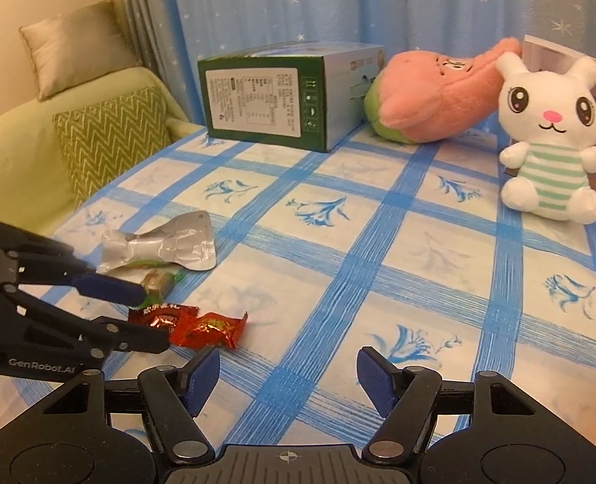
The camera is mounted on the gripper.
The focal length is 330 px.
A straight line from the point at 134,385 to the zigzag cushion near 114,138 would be 1101mm long.
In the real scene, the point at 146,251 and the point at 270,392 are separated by 162mm, point to point.
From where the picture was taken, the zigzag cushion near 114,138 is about 950mm away.
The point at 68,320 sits 134mm from the camera.
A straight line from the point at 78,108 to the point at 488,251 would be 1219mm long.
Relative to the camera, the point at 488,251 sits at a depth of 257mm.
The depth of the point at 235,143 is 463mm.
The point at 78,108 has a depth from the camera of 913mm.
